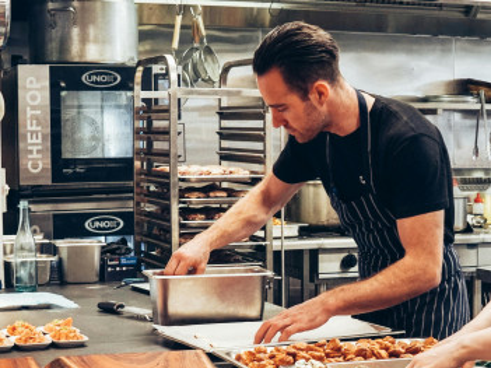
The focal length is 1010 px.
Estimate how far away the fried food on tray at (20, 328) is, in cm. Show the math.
Opposite edges: (6, 332), (35, 326)
True span ≈ 8.0 cm
Span in the image = √((35 − 6)² + (332 − 326)²) = 30 px
Depth = focal length × true span / span in the image = 1010 × 8.0 / 30 = 269.3 cm
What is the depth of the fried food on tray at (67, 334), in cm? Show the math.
Opposite edges: (49, 335), (85, 335)
True span ≈ 9.6 cm
Span in the image = 85 − 49 = 36 px
Depth = focal length × true span / span in the image = 1010 × 9.6 / 36 = 269.3 cm
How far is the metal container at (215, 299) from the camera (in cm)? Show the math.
Opposite edges: (150, 298), (266, 291)
True span ≈ 33.7 cm
Span in the image = √((266 − 150)² + (298 − 291)²) = 116 px
Depth = focal length × true span / span in the image = 1010 × 33.7 / 116 = 293.4 cm
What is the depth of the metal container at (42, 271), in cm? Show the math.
Opposite edges: (4, 259), (55, 263)
True span ≈ 20.3 cm
Span in the image = √((55 − 4)² + (263 − 259)²) = 51 px
Depth = focal length × true span / span in the image = 1010 × 20.3 / 51 = 402.0 cm
